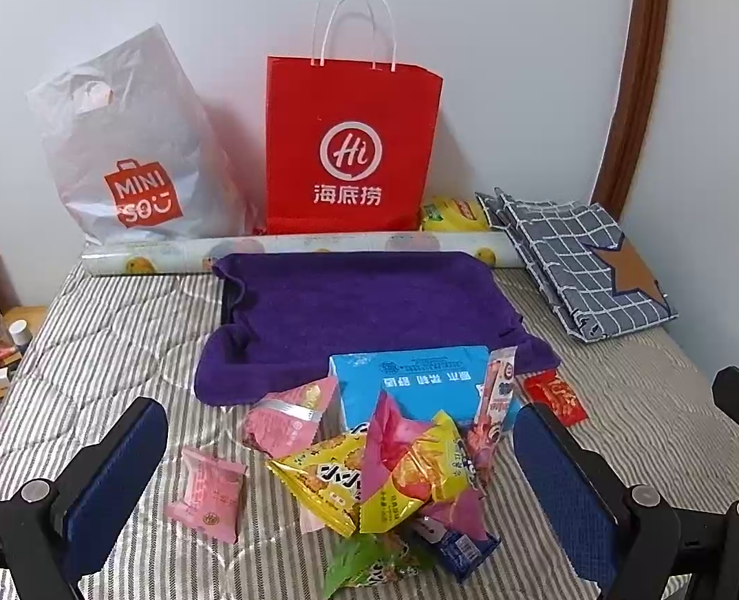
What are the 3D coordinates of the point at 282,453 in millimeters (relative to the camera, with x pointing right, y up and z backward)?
(-63, -113, -294)

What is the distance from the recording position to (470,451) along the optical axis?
0.32m

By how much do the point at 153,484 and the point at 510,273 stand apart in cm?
57.3

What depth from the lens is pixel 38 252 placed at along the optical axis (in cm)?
62.4

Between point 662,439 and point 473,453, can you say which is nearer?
point 473,453

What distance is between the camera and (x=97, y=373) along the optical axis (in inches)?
14.68

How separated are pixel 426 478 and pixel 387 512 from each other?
0.03m

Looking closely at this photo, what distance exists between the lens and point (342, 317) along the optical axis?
503 mm

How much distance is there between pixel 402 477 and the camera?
258 mm

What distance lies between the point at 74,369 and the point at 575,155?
91.5cm

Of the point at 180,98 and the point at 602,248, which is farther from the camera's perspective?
the point at 602,248

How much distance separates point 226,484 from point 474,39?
704 mm

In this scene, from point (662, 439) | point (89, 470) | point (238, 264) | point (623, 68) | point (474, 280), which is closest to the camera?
point (89, 470)

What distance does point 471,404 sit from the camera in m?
0.34

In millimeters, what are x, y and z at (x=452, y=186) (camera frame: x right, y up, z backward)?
(154, 206, -748)

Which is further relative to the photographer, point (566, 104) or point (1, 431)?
point (566, 104)

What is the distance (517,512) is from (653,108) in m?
0.78

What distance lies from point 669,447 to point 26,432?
2.239 ft

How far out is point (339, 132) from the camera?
0.53 meters

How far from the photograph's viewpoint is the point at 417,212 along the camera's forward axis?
2.052 ft

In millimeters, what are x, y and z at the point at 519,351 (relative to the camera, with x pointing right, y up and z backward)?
(164, -57, -441)

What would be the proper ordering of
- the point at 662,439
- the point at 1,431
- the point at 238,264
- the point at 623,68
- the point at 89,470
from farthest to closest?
1. the point at 623,68
2. the point at 238,264
3. the point at 662,439
4. the point at 1,431
5. the point at 89,470

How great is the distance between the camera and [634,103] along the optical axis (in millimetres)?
666
